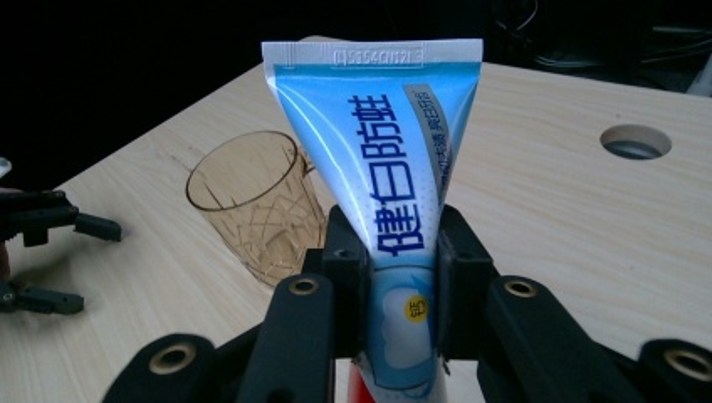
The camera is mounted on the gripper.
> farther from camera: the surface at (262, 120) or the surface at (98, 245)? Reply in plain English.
It would be the surface at (262, 120).
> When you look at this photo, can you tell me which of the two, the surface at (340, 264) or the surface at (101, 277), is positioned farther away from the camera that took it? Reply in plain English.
That would be the surface at (101, 277).
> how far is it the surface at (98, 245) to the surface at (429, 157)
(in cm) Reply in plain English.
It comes to 41.6 cm.
